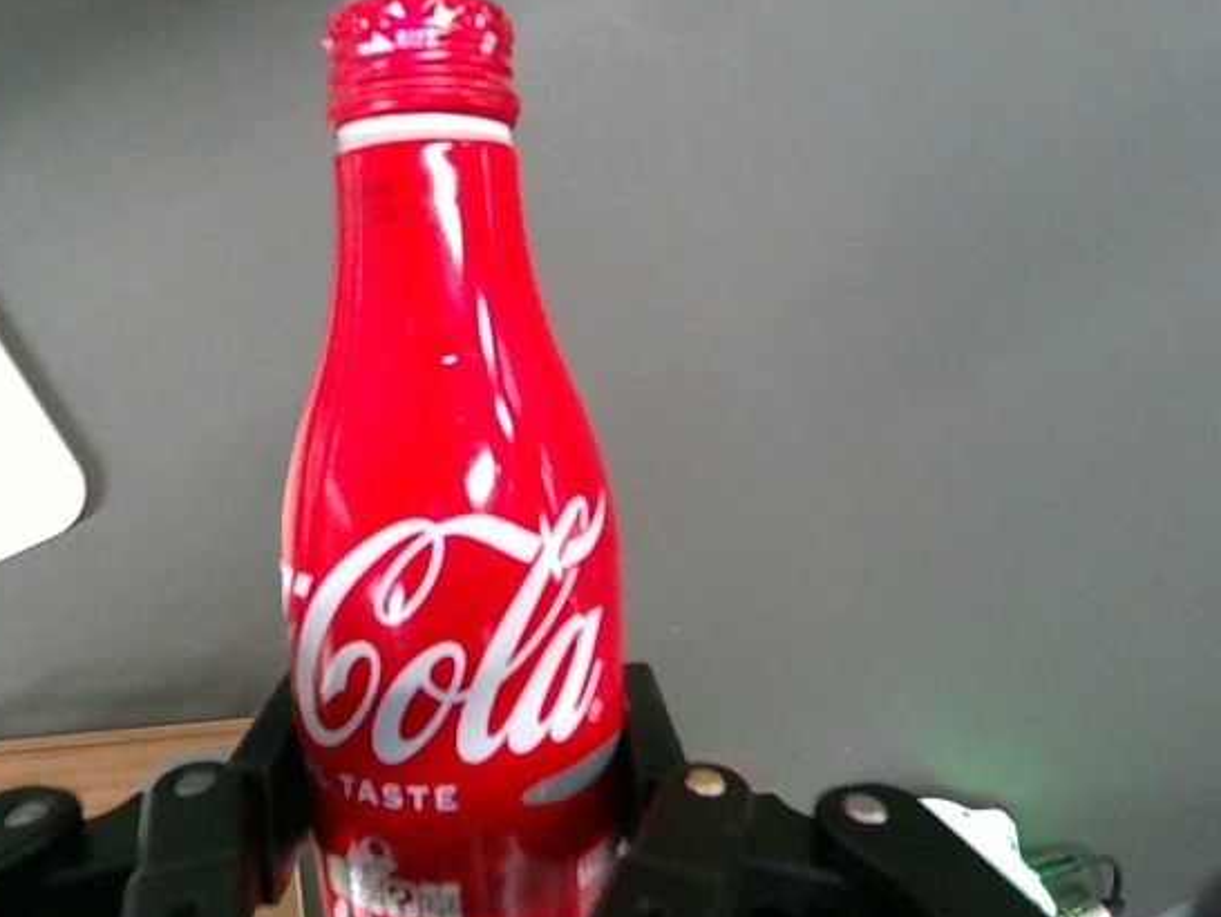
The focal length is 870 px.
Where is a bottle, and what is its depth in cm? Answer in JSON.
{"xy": [450, 544], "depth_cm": 10.7}
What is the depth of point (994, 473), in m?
0.616
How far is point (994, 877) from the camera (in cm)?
8.7
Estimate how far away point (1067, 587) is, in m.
0.649
